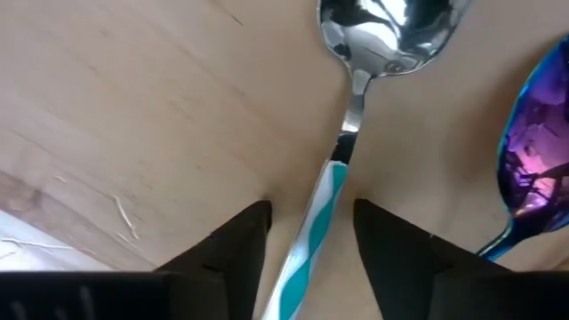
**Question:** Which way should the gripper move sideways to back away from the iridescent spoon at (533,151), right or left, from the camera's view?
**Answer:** left

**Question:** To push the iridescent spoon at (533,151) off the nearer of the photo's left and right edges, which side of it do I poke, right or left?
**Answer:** left

